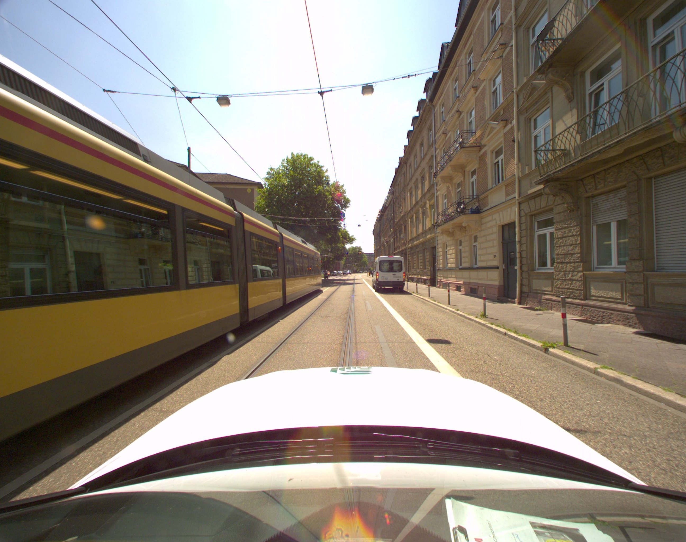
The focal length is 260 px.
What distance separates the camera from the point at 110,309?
280 centimetres

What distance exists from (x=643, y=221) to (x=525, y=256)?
3.97 meters

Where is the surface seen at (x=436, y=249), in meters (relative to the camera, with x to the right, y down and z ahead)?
(6.95, -1.56, 20.06)

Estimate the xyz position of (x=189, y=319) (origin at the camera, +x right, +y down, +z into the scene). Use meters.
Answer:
(-2.52, 0.78, 4.08)

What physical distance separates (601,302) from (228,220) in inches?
377

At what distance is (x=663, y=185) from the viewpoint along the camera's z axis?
5.58 m

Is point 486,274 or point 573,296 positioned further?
point 486,274

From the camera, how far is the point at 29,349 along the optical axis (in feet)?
6.79

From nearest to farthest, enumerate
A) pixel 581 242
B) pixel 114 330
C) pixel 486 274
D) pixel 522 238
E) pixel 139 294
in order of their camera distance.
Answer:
pixel 114 330 < pixel 139 294 < pixel 581 242 < pixel 522 238 < pixel 486 274

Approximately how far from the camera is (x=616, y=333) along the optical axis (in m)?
5.57

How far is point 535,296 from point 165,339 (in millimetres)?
10927

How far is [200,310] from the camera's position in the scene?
14.4ft

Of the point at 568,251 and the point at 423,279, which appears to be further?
the point at 423,279

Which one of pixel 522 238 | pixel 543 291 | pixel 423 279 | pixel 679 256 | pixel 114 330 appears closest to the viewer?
pixel 114 330

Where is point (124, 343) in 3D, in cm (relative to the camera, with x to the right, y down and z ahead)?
(-255, 84, 294)

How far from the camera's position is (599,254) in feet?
24.2

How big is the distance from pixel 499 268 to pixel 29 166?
13385 millimetres

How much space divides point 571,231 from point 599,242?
709 mm

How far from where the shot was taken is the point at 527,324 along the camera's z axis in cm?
673

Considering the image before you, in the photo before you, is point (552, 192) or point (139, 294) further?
point (552, 192)

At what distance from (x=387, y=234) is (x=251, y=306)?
4674 cm

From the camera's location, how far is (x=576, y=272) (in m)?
7.56

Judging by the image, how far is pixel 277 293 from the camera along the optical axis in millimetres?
8742
